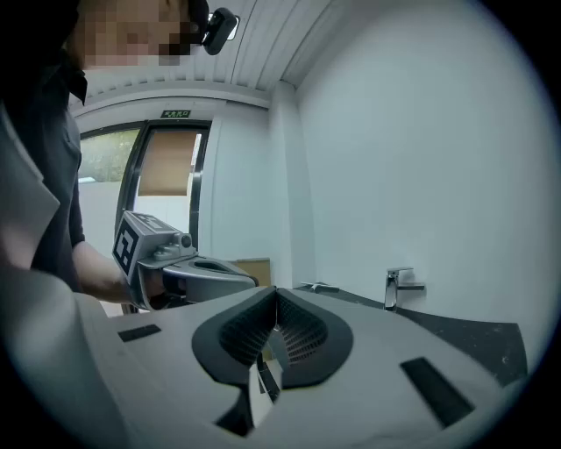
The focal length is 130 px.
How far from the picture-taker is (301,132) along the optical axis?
34.49 inches

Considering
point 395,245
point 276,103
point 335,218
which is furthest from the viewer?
point 276,103

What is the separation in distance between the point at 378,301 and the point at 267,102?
175.8cm

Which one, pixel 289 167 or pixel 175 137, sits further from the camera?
pixel 175 137

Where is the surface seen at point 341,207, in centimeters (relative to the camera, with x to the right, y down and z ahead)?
(31.5, -8.0, 65.9)

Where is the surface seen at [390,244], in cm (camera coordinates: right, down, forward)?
(43.8, 8.7, 44.1)

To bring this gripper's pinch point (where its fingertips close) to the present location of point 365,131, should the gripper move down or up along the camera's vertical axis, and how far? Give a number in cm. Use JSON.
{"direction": "up", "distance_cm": 46.8}

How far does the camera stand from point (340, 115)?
574mm

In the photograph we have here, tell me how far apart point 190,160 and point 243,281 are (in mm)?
1538

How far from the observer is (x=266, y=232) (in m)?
1.055

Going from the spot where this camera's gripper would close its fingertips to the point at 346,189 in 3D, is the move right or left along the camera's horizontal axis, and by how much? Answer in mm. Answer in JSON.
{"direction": "right", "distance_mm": 337}

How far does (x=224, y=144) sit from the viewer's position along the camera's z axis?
1.016 meters

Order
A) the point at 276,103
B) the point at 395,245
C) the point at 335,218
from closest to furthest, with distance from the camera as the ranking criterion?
the point at 395,245 → the point at 335,218 → the point at 276,103

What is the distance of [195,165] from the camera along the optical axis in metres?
1.166

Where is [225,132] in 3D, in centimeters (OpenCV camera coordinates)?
(-50.9, -82.0, 102.3)

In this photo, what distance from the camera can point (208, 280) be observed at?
12.3 cm

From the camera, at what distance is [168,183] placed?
3.540 ft

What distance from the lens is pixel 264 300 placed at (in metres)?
0.086

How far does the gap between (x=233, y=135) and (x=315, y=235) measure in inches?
43.72

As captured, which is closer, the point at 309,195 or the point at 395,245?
the point at 395,245

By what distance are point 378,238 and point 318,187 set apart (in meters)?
0.461

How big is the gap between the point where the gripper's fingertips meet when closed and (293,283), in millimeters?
732

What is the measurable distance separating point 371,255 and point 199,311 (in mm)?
652

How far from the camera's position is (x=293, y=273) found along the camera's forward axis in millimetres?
766

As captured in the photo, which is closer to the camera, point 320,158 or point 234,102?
point 320,158

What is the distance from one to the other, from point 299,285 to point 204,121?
185.6 centimetres

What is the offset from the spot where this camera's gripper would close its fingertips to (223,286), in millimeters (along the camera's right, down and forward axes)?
(-55, 14, 19)
